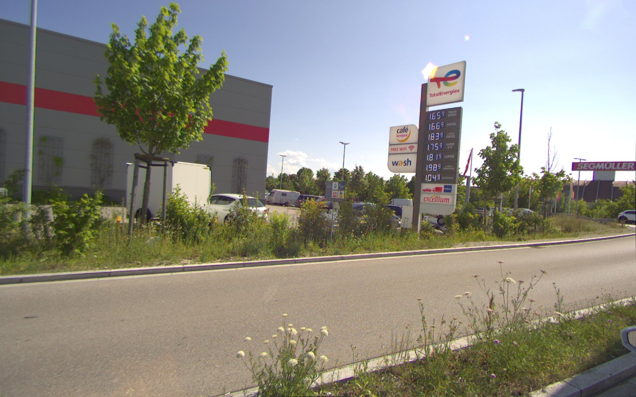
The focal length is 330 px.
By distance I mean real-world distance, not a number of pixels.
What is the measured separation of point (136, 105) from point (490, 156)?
51.1 feet

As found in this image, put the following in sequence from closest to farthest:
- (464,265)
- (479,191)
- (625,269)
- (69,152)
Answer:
(464,265) → (625,269) → (479,191) → (69,152)

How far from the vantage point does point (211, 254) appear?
681 cm

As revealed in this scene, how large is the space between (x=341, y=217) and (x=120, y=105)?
6.60 m

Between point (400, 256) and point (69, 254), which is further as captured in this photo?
point (400, 256)

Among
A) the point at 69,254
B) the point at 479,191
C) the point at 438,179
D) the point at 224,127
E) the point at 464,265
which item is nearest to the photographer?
the point at 69,254

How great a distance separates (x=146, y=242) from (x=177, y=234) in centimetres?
193

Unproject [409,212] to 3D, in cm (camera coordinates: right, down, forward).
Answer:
(373, 45, 1359)

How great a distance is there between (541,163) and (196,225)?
62.4 ft

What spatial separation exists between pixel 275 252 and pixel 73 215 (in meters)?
3.94

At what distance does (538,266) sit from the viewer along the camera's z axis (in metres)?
7.20

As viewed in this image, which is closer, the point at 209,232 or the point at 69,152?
the point at 209,232

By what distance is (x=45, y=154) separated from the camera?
17.9 metres

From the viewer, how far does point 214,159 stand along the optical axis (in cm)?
2237

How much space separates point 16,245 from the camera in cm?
571

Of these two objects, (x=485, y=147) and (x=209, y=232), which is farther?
(x=485, y=147)

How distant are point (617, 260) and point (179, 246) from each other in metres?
10.8

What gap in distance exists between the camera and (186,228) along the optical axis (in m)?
8.10

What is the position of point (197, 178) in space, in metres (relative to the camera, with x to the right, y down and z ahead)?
(-4.49, -0.79, 11.95)

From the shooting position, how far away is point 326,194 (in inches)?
335

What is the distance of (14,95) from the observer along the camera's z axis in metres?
17.2

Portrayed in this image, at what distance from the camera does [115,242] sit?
268 inches

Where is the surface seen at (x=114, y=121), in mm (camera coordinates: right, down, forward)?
(-4977, -1841, 7875)
